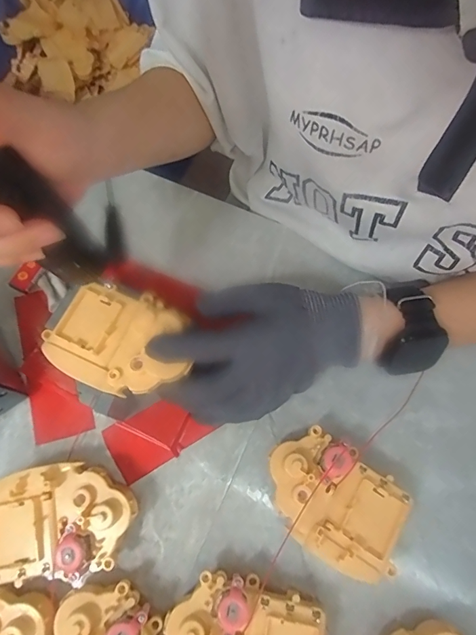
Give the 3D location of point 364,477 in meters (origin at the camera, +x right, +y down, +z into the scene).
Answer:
(0.087, 0.111, 0.283)

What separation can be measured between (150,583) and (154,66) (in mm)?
383

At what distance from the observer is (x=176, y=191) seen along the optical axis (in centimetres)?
39.5

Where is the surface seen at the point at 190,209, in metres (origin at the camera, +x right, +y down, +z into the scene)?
(-0.046, -0.103, 0.392)

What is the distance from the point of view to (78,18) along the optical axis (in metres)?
0.702

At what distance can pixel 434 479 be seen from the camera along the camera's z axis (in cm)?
30.9

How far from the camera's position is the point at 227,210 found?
39.0cm

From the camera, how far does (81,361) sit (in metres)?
0.283

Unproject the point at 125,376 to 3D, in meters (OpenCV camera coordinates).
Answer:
(-0.077, 0.041, 0.283)

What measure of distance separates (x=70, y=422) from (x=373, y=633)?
26.5cm

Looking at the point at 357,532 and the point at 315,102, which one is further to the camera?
the point at 357,532

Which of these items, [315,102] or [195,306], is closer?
[315,102]

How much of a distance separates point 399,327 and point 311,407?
0.092 meters

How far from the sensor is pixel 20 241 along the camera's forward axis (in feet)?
0.612

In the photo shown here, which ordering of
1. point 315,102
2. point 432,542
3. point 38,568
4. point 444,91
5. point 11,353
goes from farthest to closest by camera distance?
point 11,353 > point 432,542 > point 38,568 > point 315,102 > point 444,91

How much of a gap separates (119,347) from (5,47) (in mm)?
741

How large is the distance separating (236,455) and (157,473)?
6.1 centimetres

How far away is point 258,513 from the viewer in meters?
0.304

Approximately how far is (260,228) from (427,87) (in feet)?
0.619

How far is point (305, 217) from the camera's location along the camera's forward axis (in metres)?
0.377

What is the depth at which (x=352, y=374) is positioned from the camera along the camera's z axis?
33.3cm

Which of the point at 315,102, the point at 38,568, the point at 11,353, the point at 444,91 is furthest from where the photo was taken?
the point at 11,353
